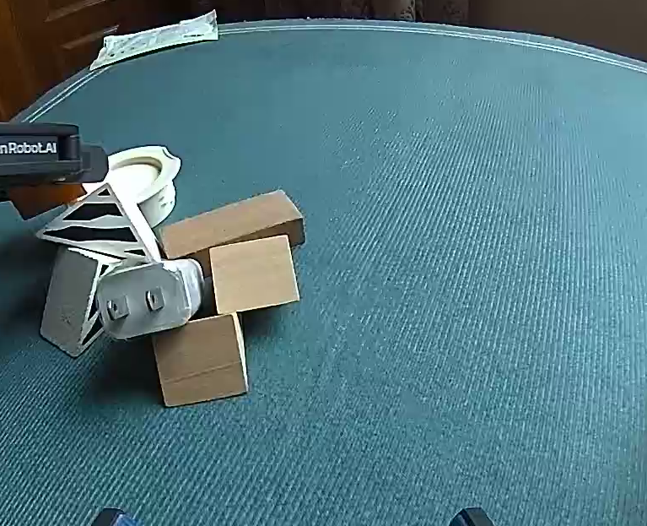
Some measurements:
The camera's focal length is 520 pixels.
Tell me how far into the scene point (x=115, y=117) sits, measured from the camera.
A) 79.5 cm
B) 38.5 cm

B)

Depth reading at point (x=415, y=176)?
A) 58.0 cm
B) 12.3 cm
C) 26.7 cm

C)

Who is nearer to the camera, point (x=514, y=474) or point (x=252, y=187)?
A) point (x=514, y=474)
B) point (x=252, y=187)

A)

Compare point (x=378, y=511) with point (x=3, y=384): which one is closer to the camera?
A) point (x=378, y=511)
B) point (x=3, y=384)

A)

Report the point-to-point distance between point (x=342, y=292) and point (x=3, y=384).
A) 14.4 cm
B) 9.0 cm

A)

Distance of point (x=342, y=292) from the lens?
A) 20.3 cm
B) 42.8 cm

A)

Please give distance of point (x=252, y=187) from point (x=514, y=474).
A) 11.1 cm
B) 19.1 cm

B)

